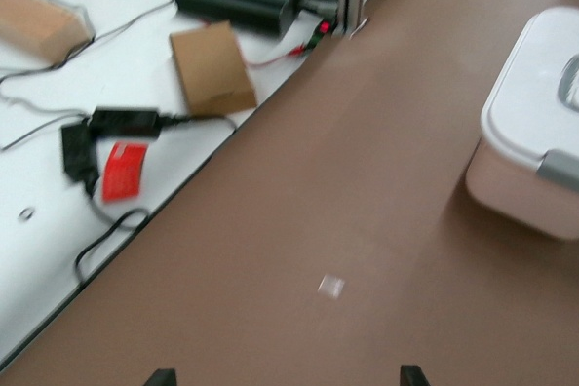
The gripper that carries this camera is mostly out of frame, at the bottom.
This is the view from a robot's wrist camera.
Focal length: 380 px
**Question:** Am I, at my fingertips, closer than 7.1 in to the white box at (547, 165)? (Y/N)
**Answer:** N.

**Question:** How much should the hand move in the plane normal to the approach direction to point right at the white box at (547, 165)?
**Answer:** 10.8 in right; 4.5 in up.

